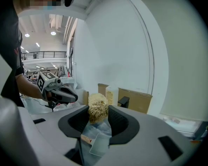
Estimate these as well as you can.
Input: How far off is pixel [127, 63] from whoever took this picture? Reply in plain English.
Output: Depth: 41.2 centimeters.
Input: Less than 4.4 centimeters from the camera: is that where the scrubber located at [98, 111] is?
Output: no
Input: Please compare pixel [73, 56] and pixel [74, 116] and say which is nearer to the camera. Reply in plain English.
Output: Pixel [74, 116], by the look of it.
